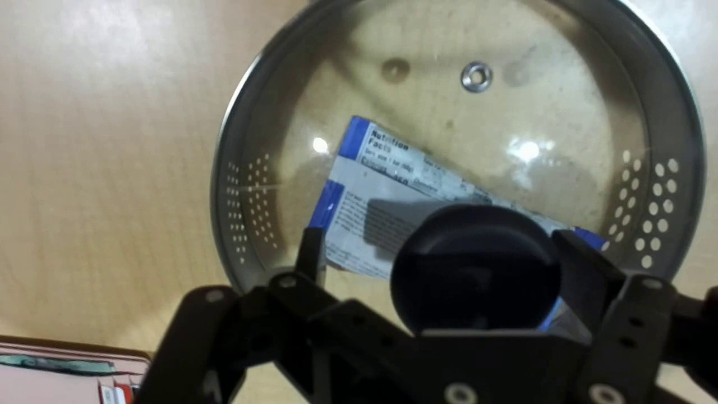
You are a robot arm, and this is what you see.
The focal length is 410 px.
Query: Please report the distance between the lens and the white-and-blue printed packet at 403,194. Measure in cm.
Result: 18.8 cm
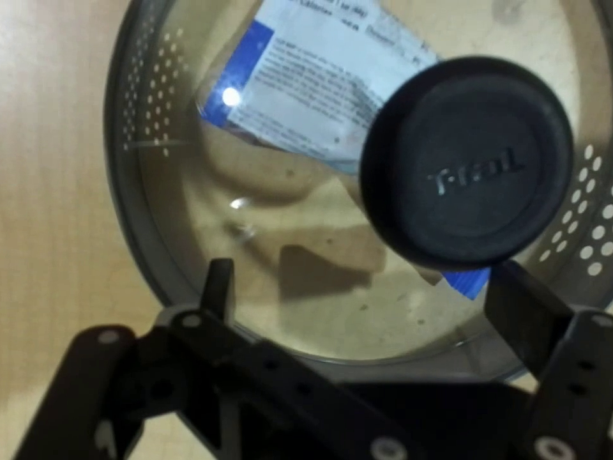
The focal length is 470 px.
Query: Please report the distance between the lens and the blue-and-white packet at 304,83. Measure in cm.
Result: 16.8 cm
